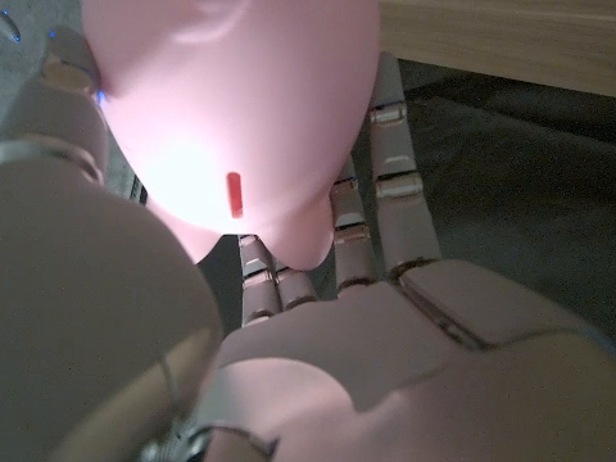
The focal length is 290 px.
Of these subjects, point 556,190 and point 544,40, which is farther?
point 556,190

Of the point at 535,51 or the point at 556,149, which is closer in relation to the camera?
the point at 535,51

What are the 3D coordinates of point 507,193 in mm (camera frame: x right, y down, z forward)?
(314, -55, 518)

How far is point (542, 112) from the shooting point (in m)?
0.510

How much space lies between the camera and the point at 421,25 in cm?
45.4

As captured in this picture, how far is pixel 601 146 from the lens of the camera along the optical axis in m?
0.481

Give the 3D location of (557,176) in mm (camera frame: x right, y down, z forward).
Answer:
(366, -74, 496)

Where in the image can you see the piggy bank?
(243, 116)

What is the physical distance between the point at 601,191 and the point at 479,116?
0.189 meters

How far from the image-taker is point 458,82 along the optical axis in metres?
0.555

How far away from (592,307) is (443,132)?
0.318 meters

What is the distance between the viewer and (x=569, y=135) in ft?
1.625

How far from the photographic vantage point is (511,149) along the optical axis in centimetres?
52.0

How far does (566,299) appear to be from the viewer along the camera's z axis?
484 mm

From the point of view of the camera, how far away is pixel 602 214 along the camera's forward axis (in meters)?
0.475

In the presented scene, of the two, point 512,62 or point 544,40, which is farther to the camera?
point 512,62

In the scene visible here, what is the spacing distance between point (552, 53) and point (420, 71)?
198 mm

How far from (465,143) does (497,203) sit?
10.7 cm
